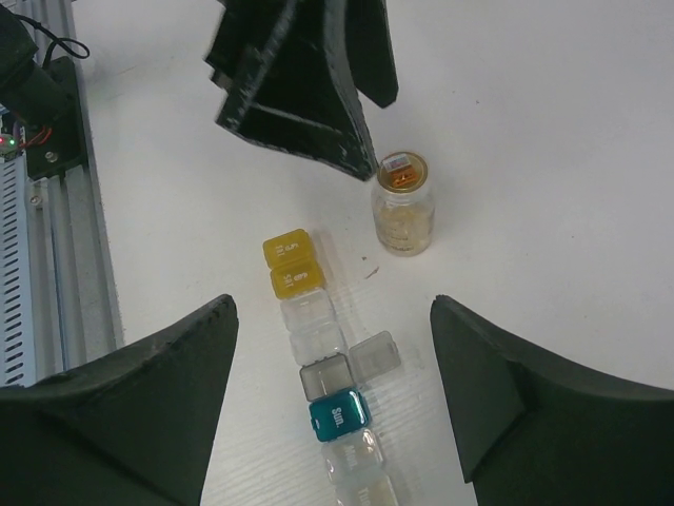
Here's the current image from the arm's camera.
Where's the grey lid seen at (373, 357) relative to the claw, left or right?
right
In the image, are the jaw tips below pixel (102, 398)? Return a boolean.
False
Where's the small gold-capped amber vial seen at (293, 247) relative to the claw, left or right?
left
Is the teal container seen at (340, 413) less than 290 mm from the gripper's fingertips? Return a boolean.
True
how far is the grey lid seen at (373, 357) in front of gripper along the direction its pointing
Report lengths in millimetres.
53
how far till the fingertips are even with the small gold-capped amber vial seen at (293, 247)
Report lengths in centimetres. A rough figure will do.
15
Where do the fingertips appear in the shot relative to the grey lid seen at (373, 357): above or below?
Above
